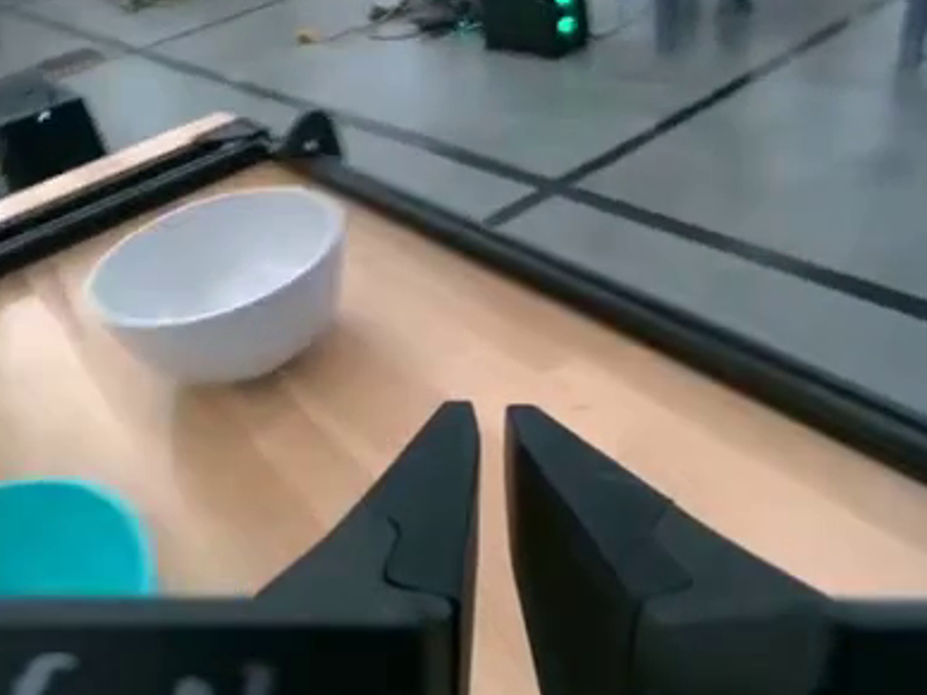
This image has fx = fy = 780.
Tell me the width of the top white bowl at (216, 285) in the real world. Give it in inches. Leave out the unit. 5.9
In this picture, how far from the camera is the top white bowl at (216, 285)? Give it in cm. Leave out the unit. 52.9
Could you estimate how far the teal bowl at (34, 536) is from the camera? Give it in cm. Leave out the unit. 31.0
